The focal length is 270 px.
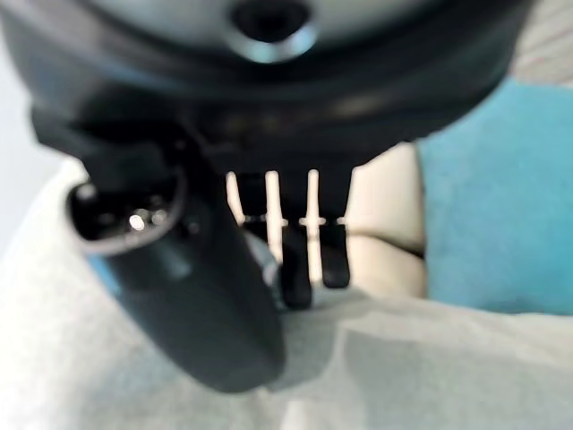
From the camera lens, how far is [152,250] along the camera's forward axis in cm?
6.1

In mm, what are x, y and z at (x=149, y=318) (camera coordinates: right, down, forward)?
(-35, 25, 71)

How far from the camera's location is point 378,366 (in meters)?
0.131

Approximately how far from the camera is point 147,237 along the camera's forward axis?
60 mm

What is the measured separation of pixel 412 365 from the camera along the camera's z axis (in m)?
0.180

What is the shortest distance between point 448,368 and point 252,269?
0.190 m

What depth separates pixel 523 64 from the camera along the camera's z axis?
0.575m

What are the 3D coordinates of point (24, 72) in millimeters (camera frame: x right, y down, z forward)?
(-45, -26, 46)

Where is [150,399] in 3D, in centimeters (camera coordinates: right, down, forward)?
(-4.9, 6.4, 9.8)

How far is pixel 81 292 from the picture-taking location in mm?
103

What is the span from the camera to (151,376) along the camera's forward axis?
0.325 feet

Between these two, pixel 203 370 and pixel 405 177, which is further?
pixel 405 177

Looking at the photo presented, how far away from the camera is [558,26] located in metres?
0.531

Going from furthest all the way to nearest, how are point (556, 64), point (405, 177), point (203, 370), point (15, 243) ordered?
point (556, 64) → point (405, 177) → point (15, 243) → point (203, 370)

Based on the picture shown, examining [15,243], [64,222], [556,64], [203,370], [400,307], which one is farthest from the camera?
[556,64]

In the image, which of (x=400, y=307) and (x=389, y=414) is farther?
(x=400, y=307)

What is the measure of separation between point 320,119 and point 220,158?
0.027 m

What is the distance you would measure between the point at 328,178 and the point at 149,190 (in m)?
0.067

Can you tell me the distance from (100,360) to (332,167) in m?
0.105

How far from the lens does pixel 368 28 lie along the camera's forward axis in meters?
0.040

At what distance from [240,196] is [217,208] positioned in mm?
45

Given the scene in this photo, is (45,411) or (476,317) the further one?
(476,317)

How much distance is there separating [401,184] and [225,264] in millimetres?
377
